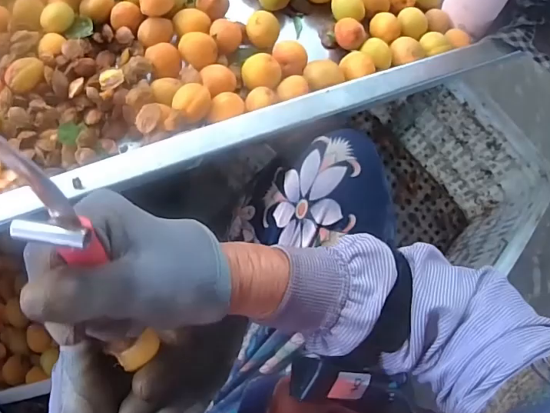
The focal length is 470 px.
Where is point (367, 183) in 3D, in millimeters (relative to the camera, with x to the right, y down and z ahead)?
(83, -19, 413)

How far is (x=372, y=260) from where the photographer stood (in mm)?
291

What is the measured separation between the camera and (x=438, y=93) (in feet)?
2.534

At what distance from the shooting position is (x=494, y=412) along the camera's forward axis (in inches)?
9.23

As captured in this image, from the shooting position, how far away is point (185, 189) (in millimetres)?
839

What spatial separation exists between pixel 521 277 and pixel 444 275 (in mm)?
746

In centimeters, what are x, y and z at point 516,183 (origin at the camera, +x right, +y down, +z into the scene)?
(43.7, -3.2, 76.1)

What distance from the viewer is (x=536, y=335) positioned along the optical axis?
0.257 meters

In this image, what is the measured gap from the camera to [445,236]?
90.8 cm

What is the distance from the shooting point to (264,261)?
0.870 feet

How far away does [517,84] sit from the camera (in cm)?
109.6

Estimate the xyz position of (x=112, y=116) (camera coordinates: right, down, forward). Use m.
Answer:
(-0.152, -0.085, 0.421)

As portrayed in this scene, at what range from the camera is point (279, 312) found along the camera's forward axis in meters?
0.270
